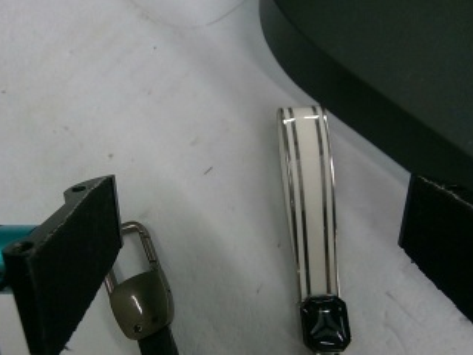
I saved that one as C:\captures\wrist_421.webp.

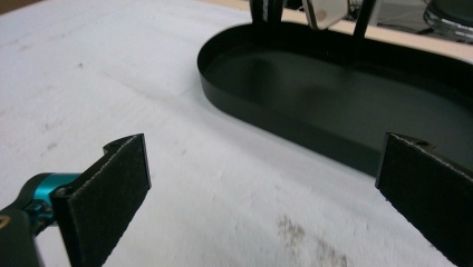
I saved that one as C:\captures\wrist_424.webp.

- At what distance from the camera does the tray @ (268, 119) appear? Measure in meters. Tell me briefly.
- 0.207 m or so.
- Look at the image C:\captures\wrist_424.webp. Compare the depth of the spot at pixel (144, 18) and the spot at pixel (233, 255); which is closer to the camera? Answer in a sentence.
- The spot at pixel (233, 255) is closer.
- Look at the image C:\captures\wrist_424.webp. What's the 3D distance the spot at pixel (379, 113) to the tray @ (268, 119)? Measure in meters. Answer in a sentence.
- It comes to 0.110 m.
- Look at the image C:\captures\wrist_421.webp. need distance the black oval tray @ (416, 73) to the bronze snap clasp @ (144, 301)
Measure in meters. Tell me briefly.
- ~0.153 m
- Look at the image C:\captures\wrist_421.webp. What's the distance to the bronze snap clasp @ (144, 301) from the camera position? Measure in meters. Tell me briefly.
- About 0.111 m from the camera.
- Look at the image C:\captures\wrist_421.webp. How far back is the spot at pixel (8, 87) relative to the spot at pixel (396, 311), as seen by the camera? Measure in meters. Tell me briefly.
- Estimated 0.034 m.
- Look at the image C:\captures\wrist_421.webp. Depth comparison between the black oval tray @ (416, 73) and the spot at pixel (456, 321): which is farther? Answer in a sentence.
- The black oval tray @ (416, 73) is further.
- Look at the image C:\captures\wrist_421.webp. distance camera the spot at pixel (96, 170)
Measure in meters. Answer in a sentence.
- The camera is 0.139 m from the spot at pixel (96, 170).
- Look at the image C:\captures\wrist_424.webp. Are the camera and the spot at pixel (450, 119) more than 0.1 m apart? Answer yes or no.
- yes
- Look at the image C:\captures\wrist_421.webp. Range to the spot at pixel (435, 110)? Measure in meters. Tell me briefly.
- 0.145 m or so.
